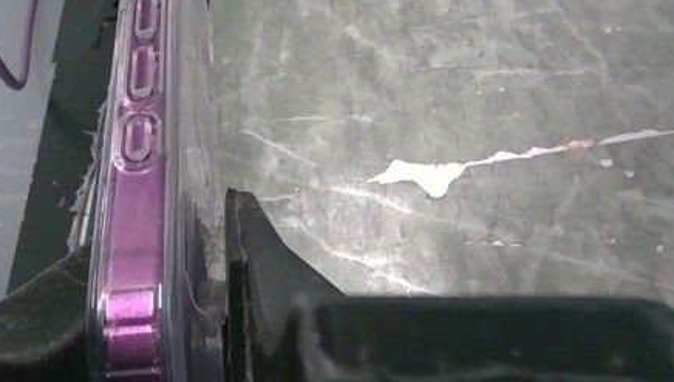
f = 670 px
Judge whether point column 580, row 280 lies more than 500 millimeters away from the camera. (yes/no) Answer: No.
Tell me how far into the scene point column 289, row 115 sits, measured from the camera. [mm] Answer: 340
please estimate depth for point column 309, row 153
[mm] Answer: 326
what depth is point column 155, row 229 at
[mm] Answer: 82
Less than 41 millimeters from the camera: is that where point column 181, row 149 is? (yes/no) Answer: No.
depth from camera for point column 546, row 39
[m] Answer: 0.300
